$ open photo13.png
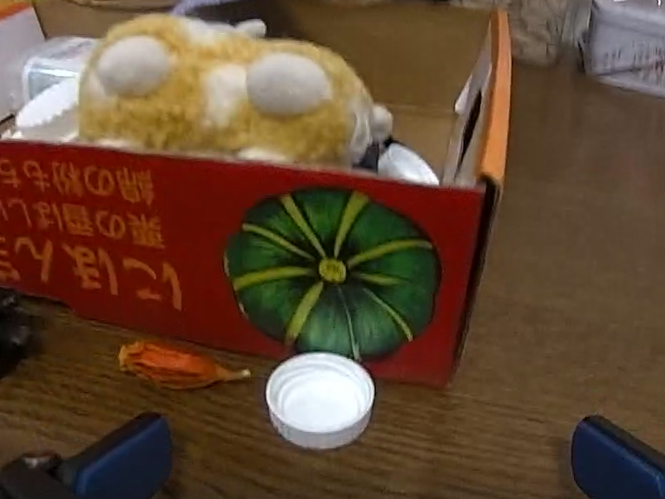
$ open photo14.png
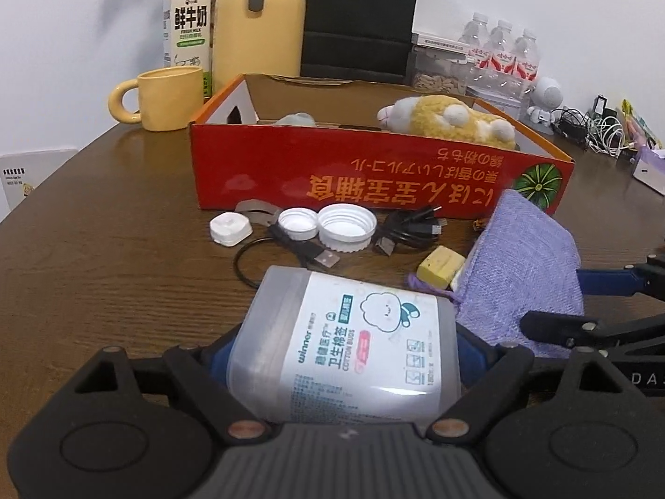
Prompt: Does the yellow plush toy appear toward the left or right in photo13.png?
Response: left

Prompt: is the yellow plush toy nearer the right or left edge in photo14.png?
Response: right

